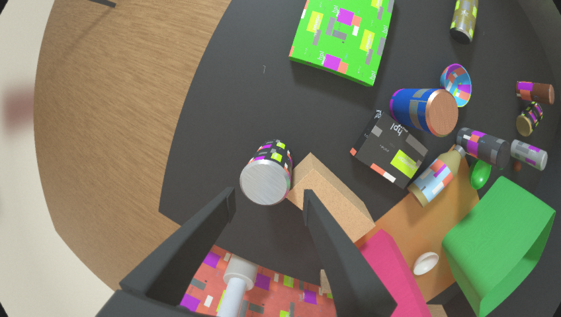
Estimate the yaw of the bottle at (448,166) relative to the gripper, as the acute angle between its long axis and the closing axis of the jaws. About 47°.
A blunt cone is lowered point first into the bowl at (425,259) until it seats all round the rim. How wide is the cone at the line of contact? About 3 inches.
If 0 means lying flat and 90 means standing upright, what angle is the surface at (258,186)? About 0°.
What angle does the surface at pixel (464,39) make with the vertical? About 1°.
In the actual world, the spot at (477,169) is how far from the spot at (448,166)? About 7 inches.
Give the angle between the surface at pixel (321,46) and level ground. About 0°.
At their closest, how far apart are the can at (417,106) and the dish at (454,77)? About 2 inches.
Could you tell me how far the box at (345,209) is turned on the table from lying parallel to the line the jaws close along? About 40°.
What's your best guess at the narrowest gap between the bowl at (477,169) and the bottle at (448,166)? About 2 inches.
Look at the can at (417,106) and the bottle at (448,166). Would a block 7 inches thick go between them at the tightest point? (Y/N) N.
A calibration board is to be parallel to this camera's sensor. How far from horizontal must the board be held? About 19°.
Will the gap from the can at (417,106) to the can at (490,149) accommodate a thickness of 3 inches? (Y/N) Y.
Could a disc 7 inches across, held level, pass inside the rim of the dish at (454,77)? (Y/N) N.
